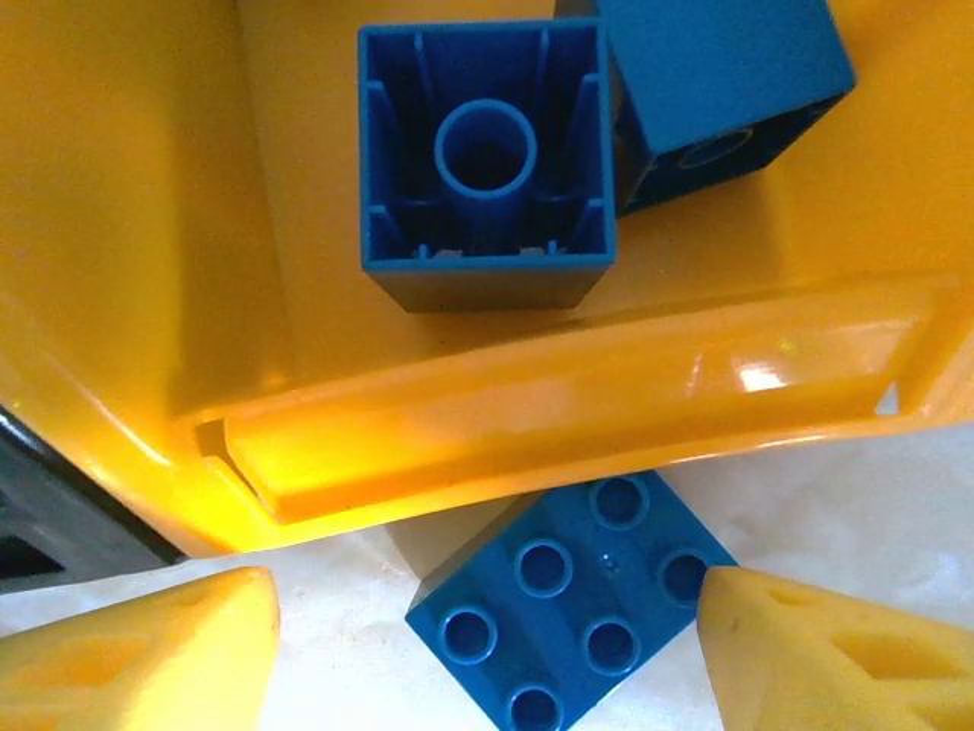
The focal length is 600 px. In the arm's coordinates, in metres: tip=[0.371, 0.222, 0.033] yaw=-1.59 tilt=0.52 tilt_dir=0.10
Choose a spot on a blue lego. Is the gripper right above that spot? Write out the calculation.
Blue lego: at (569, 597)
Where the gripper would land: (493, 588)
Error right in the image ≈ 0.012 m
Error up in the image ≈ -0.002 m
Image right, in the arm's axes = (cos(yaw), sin(yaw)) = (cos(-1.59), sin(-1.59)) = (-0.019, -1.000)
Image up, in the arm's axes = (-sin(yaw), cos(yaw)) = (1.000, -0.019)
Move = error right * image right + error up * image up = 0.012 * (-0.019, -1.000) + (-0.002) * (1.000, -0.019) = (-0.002, -0.012) m
Target = tip + move = (0.371, 0.222) + (-0.002, -0.012) = (0.369, 0.210) m
Distance to move = sqrt((-0.002)^2 + (-0.012)^2) = 0.012 m
Lined up (within 0.02 m)? 0.012 < 0.02, so yes
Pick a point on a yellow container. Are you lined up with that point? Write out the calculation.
Yellow container: at (201, 346)
Where the gripper would land: (493, 588)
Error right in the image ≈ -0.039 m
Error up in the image ≈ 0.038 m
Image right, in the arm's axes = (cos(yaw), sin(yaw)) = (cos(-1.59), sin(-1.59)) = (-0.019, -1.000)
Image up, in the arm's axes = (-sin(yaw), cos(yaw)) = (1.000, -0.019)
Move = error right * image right + error up * image up = -0.039 * (-0.019, -1.000) + 0.038 * (1.000, -0.019) = (0.039, 0.038) m
Target = tip + move = (0.371, 0.222) + (0.039, 0.038) = (0.410, 0.260) m
Distance to move = sqrt(0.039^2 + 0.038^2) = 0.054 m
Lined up (within 0.02 m)? 0.054 >= 0.02, so no
